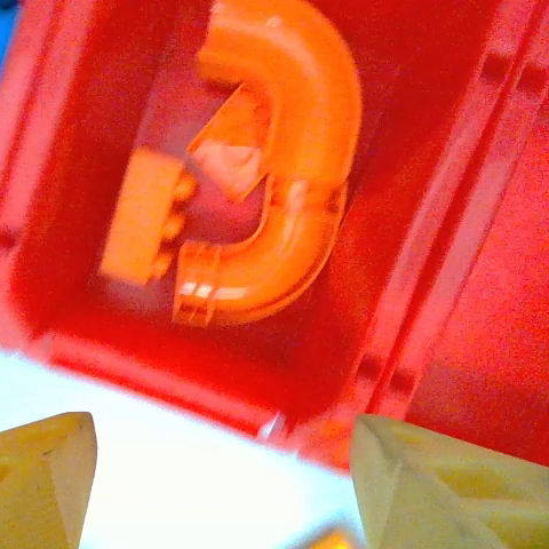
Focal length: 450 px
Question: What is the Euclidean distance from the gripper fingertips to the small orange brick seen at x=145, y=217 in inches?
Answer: 4 inches

